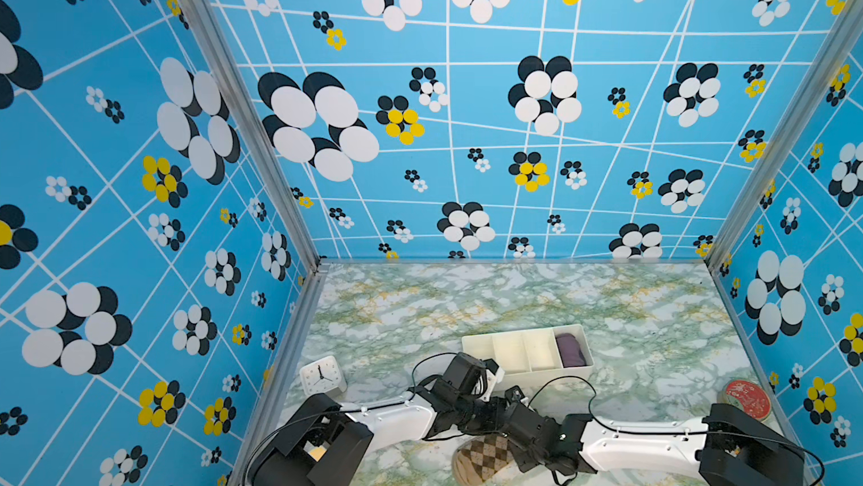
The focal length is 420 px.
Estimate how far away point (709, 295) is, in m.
1.145
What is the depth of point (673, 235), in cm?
119.2
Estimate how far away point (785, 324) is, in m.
0.975
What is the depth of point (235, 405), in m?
0.905
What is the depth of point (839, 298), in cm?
83.1
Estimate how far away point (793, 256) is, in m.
0.956
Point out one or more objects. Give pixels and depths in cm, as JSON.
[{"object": "purple rolled sock", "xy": [570, 350], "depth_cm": 97.0}]
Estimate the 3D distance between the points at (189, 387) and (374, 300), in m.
0.465
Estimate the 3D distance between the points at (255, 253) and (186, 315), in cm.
28.2
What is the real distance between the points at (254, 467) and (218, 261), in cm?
54.9
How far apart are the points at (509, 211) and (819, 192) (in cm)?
68.6
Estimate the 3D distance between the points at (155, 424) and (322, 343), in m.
0.399
